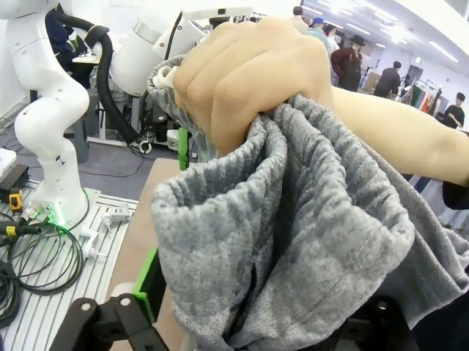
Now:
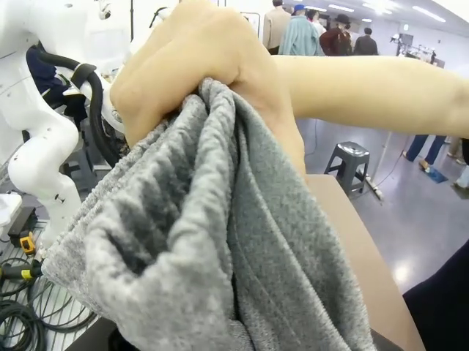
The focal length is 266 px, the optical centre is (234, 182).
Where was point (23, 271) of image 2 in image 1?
[8, 227]
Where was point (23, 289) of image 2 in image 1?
[5, 246]
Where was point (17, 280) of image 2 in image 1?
[1, 235]
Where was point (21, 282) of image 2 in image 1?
[4, 238]
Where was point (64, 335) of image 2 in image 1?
[39, 297]
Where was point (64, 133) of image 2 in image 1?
[75, 96]
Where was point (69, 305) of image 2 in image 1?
[49, 268]
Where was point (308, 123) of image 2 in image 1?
hidden
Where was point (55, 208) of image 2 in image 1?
[53, 169]
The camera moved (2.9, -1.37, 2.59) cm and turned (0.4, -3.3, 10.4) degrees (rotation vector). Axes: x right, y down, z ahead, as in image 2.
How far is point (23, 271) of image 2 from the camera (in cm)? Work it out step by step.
Same point in image 1: (8, 227)
Lens distortion: too large to triangulate
Depth ≈ 54.2 cm
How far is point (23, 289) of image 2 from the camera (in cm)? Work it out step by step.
Same point in image 1: (5, 246)
Lens distortion: too large to triangulate
Depth ≈ 54.8 cm
